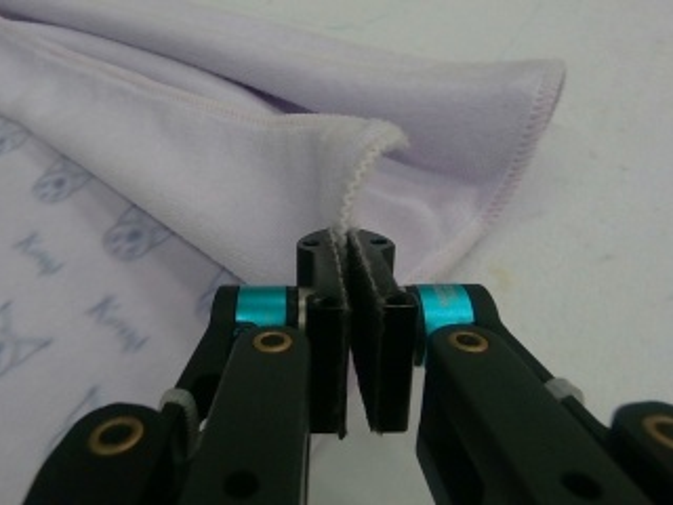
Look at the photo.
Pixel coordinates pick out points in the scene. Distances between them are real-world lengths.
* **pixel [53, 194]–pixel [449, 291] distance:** 181 mm
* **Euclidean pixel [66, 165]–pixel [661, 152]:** 254 mm
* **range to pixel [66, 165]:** 202 mm
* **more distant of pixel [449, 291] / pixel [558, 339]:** Pixel [558, 339]
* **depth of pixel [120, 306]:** 156 mm
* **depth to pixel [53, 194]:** 190 mm
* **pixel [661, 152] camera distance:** 193 mm
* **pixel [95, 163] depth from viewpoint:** 186 mm
